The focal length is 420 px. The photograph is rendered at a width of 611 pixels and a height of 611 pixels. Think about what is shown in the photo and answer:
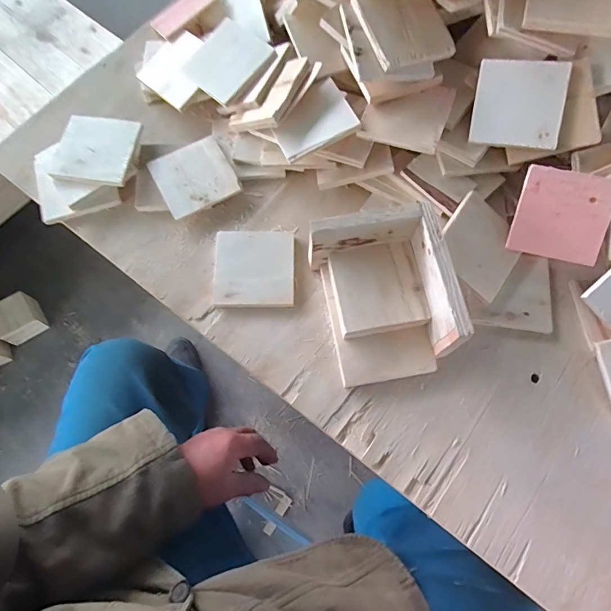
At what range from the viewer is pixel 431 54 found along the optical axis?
48.0 centimetres

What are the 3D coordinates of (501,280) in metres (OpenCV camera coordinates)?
(0.225, -0.029, 0.483)

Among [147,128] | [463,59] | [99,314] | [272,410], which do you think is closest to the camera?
[463,59]

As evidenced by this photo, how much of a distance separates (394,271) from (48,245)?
1.20 meters

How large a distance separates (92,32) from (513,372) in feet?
5.31

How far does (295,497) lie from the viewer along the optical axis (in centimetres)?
99.7

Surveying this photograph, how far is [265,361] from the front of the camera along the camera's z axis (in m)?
0.47

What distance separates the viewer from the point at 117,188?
53.6 cm

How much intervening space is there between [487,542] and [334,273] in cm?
30.8

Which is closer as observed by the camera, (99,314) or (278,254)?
(278,254)

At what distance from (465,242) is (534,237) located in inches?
3.03

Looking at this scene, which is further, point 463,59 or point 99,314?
point 99,314

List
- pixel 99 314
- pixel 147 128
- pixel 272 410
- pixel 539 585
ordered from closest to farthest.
pixel 539 585
pixel 147 128
pixel 272 410
pixel 99 314

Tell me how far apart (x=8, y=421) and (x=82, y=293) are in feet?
1.25

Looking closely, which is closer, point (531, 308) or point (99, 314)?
point (531, 308)

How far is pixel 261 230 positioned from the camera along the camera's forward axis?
1.718ft

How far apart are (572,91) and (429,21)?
7.08 inches

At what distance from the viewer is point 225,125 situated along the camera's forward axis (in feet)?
1.90

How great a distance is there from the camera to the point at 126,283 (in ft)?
3.97

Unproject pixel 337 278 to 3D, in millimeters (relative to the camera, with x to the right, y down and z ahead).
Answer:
(35, -30, 463)

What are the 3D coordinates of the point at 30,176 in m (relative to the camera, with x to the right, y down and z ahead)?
(-0.379, -0.178, 0.578)

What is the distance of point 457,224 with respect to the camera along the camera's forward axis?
482 millimetres

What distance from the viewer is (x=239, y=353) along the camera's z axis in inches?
18.46
